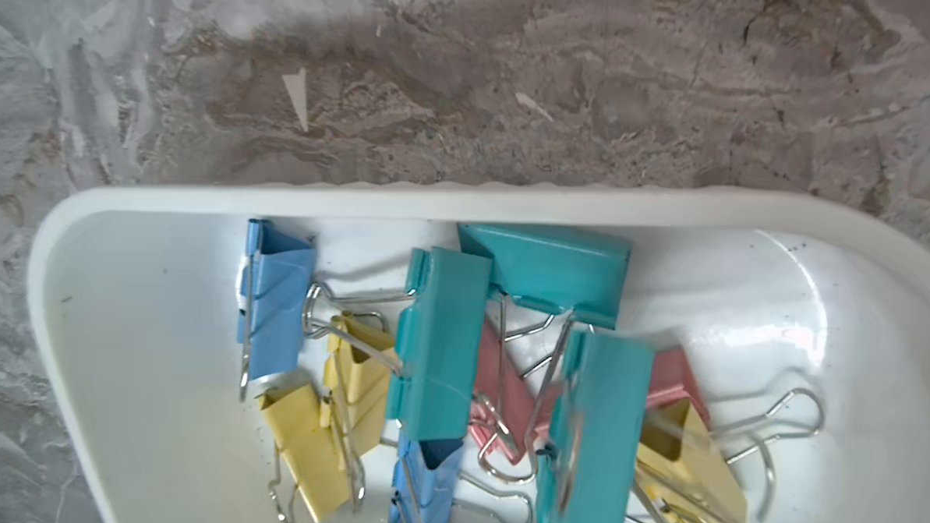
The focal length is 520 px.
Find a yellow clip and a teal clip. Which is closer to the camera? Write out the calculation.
Yellow clip: pixel (292, 415), depth ≈ 20.6 cm
Teal clip: pixel (563, 268), depth ≈ 15.4 cm
Comparison: 15.4 < 20.6
Closer to the camera: teal clip
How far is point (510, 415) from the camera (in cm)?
19.0
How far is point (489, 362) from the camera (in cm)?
18.4
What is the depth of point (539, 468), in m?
0.193
